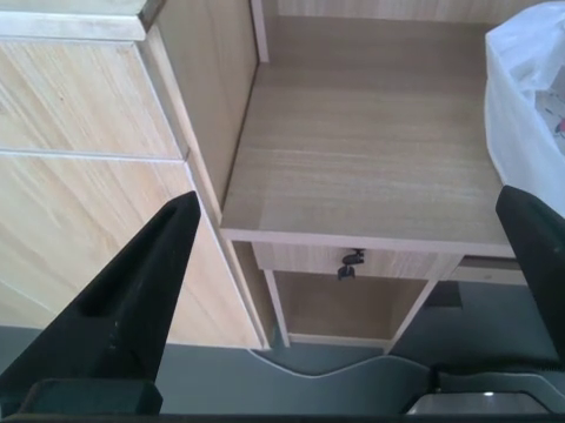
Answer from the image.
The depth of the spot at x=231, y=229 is 487 mm.
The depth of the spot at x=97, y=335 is 79 mm.
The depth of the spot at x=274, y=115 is 589 mm.
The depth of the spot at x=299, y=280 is 1063 mm.
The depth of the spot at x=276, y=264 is 587 mm.
